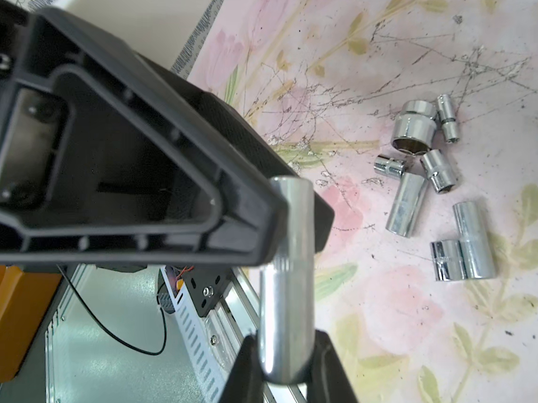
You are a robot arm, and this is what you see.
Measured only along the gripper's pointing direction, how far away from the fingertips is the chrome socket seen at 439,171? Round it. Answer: 15 centimetres
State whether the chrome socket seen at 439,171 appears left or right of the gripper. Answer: Right
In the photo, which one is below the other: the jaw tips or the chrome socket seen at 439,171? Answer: The jaw tips
